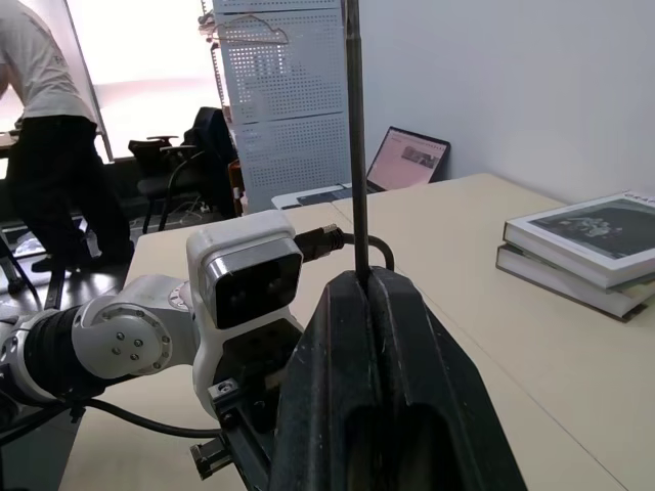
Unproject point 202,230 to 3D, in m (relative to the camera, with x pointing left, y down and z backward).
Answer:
(0.057, -0.010, -0.185)

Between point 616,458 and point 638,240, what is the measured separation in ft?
0.902

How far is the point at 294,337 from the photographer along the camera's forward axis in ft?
0.708

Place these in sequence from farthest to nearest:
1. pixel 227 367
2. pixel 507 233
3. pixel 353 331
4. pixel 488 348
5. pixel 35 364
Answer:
pixel 507 233, pixel 488 348, pixel 35 364, pixel 227 367, pixel 353 331

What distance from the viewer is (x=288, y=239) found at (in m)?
0.193

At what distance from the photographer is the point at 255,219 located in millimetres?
195

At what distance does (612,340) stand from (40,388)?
0.505 meters

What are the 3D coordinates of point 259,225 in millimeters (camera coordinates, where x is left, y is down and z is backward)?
(32, -12, -192)

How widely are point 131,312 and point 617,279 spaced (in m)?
0.464

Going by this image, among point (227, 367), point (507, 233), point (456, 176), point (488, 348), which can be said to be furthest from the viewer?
point (456, 176)

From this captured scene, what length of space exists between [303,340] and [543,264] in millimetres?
502

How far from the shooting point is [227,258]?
17.6 centimetres

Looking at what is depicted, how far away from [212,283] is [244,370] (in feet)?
0.169

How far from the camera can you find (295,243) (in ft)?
0.634

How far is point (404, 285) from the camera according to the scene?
0.269 feet

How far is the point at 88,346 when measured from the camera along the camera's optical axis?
10.25 inches

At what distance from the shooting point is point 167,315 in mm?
256

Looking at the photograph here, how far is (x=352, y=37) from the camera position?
0.263ft

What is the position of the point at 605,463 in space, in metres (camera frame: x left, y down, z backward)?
(-0.202, 0.153, -0.291)

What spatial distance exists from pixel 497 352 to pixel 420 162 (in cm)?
80.2

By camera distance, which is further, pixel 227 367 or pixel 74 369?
pixel 74 369

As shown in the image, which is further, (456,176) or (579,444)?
(456,176)

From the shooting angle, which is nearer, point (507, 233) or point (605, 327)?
point (605, 327)
